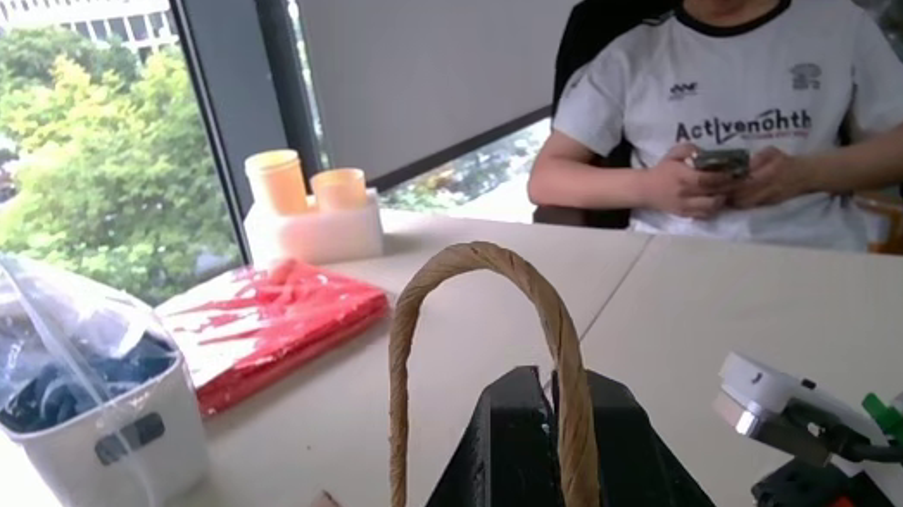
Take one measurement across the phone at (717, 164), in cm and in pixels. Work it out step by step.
Actual span ≈ 7.2 cm
Edge pixels: (693, 164), (748, 164)
Apparent span = 748 - 693 = 55 px
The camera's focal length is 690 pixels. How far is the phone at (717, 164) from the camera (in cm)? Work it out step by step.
Distance from the camera = focal length · actual span / apparent span = 690 · 7.2 / 55 = 90.3 cm
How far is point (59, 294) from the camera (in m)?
0.42
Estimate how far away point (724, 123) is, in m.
1.04
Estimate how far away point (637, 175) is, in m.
1.02
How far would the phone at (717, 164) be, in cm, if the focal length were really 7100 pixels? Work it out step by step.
Distance from the camera = focal length · actual span / apparent span = 7100 · 7.2 / 55 = 929.5 cm
